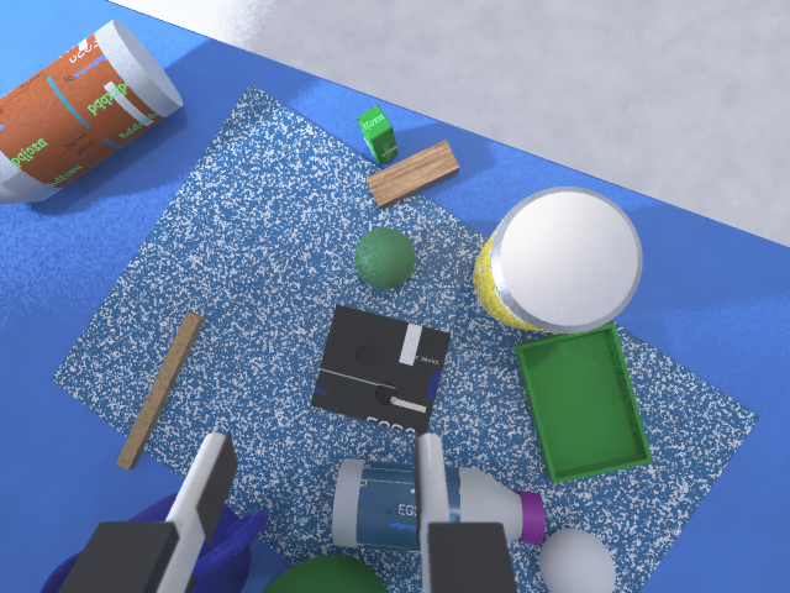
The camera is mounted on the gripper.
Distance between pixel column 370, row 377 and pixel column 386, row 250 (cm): 9cm
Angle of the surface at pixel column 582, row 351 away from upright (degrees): 90°
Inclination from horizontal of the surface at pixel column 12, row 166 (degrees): 45°
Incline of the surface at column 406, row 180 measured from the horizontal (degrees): 0°
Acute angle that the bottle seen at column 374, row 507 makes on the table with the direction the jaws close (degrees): 3°
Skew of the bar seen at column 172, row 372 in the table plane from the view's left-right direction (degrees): 65°
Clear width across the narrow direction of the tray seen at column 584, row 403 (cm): 6cm
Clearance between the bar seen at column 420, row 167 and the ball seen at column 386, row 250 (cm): 2cm
